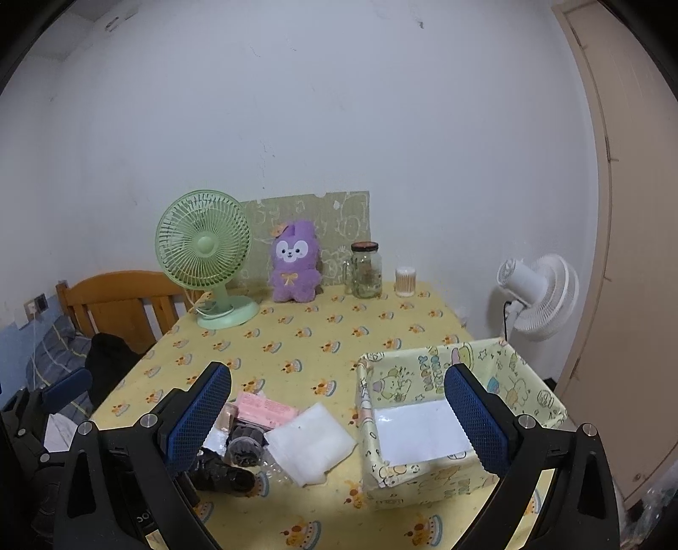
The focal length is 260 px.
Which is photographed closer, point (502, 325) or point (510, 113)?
point (510, 113)

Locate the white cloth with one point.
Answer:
(309, 444)

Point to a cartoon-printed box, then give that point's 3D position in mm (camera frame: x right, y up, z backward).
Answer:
(423,427), at (107, -167, -278)

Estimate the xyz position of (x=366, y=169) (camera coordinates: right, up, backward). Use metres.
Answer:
(0.083, 0.343, -0.678)

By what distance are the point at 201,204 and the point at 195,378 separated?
1.096 ft

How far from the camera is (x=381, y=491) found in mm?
154

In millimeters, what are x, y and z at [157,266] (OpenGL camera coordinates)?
(-617, 86, -745)

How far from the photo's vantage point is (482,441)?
0.228 feet

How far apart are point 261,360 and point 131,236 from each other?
2.380 ft

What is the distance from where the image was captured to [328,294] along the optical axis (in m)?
0.72

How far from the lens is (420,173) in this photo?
679mm

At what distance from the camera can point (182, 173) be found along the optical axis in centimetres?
65.2

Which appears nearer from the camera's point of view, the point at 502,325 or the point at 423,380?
the point at 423,380

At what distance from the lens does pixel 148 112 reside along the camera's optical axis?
0.56 m

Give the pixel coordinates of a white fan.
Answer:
(537, 295)

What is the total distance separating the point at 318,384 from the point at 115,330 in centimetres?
101.0

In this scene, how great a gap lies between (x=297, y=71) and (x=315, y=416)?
2.767 ft

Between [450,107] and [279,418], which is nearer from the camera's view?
[279,418]

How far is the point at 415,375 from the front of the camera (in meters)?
0.29

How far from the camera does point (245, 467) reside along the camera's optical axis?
24.2 cm
